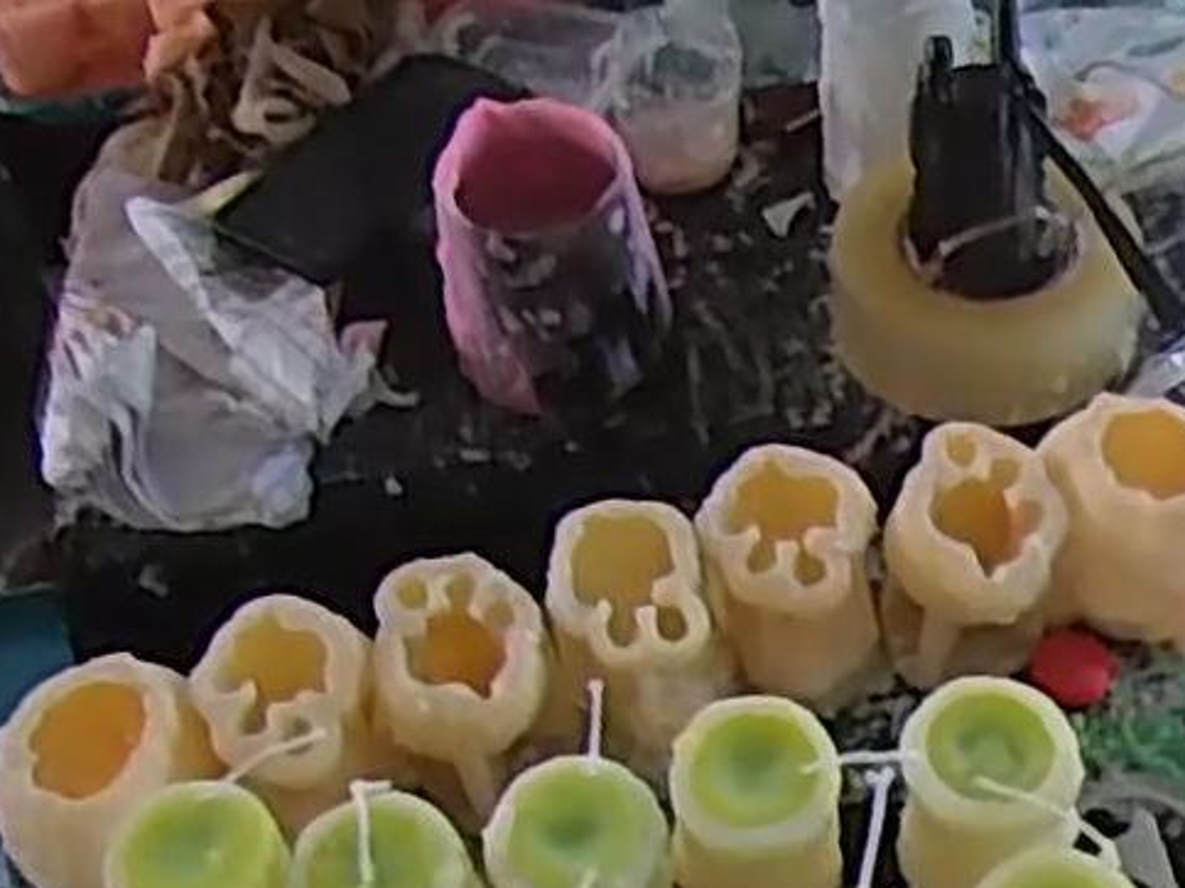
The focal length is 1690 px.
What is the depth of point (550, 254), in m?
0.688
